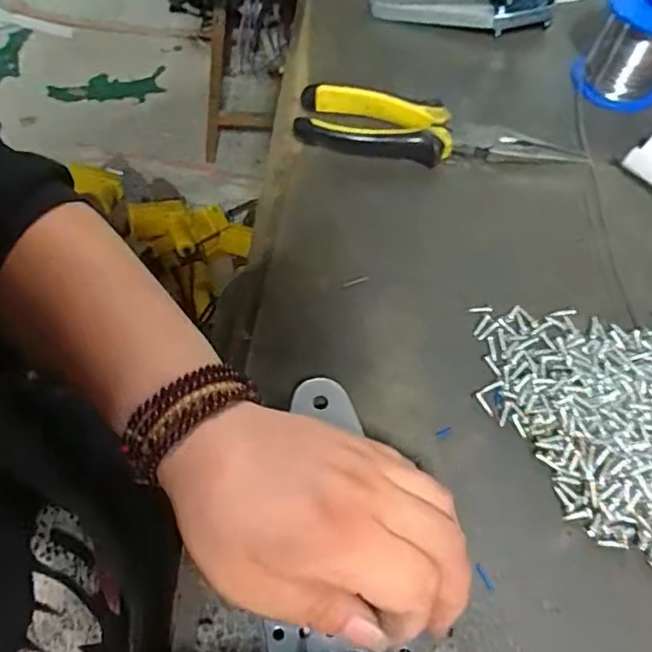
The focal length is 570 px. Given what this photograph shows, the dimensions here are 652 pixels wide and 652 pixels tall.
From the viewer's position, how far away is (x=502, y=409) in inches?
12.19

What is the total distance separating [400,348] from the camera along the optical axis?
0.333 m

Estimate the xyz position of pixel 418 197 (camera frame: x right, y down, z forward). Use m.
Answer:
(0.061, -0.085, 0.379)

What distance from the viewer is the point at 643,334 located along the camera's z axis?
1.090ft

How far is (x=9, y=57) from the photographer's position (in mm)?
1484

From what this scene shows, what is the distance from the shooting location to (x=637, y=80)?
409 millimetres

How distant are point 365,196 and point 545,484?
204 millimetres

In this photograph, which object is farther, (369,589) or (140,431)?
(140,431)

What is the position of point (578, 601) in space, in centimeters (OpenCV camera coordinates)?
(12.0, 13.1, 27.2)

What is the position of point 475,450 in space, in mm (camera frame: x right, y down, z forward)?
(79, 66, 303)

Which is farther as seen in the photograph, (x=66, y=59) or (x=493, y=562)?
(x=66, y=59)

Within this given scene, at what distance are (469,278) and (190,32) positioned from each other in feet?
4.514

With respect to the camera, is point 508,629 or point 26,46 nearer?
point 508,629

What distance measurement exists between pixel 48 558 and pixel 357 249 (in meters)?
0.230

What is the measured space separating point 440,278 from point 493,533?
14.8 cm

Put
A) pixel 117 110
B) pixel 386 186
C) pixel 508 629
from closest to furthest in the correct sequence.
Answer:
pixel 508 629 < pixel 386 186 < pixel 117 110

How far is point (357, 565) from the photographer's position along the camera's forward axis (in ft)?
0.680

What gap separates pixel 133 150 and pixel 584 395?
4.321 ft

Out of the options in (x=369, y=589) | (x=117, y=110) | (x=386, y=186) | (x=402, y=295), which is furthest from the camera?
(x=117, y=110)

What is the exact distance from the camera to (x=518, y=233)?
1.188ft

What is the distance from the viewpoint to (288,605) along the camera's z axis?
0.222 m

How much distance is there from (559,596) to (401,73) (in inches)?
14.01

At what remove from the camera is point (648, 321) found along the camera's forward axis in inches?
13.17
